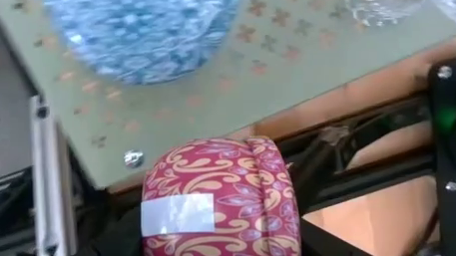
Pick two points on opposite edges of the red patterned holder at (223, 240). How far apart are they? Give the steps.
True span ~ 3.8 cm
Edge pixels: (143, 241), (300, 241)
Span in pixels = 300 - 143 = 157 px
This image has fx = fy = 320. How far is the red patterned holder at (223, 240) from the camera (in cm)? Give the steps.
Depth = focal length * true span / span in pixels = 320 * 3.8 / 157 = 7.7 cm
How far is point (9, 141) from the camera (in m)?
1.112
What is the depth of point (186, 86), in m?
0.146
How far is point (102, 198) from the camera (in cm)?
29.0
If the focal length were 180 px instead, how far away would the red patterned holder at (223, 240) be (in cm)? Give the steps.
Depth = focal length * true span / span in pixels = 180 * 3.8 / 157 = 4.4 cm
